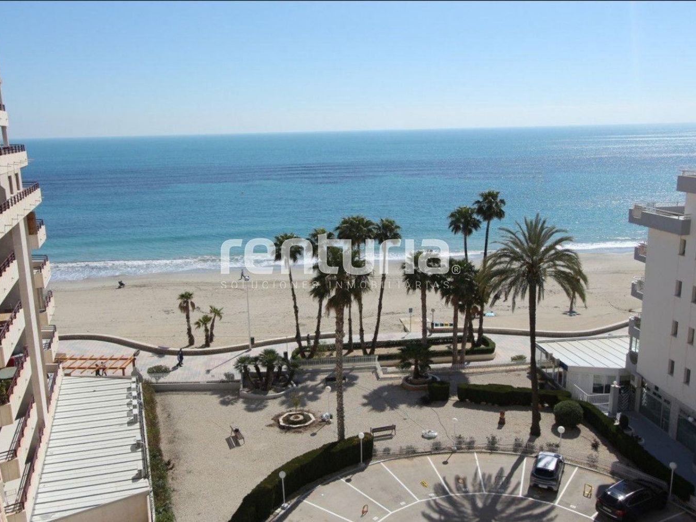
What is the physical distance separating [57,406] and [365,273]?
1629cm

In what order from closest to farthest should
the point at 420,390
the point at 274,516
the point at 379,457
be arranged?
the point at 274,516
the point at 379,457
the point at 420,390

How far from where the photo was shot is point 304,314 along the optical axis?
5050 centimetres

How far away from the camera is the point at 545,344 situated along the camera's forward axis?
1288 inches

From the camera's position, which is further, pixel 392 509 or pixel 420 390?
pixel 420 390

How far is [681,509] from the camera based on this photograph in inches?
799

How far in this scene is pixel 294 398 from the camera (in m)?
30.1

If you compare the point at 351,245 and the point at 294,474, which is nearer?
the point at 294,474

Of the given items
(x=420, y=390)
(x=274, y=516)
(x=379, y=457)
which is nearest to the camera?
(x=274, y=516)

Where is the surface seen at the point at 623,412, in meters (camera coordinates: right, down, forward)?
(13.60, 7.51, 28.45)

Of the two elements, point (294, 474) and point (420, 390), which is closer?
point (294, 474)

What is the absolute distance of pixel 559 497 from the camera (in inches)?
830

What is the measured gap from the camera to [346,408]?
29456 mm

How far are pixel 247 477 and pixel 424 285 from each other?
1590 cm

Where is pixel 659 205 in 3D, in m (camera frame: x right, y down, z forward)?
(15.17, -2.71, 28.01)

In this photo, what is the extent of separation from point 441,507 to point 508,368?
50.3 ft

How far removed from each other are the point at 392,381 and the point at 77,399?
54.4 feet

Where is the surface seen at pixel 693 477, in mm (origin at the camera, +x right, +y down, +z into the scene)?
(13571, 8489, 22636)

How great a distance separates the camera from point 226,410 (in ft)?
96.7

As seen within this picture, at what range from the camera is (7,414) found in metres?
17.0

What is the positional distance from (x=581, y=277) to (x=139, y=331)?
34891 millimetres

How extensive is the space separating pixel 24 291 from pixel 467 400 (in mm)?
21373

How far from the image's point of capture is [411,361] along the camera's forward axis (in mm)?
32445
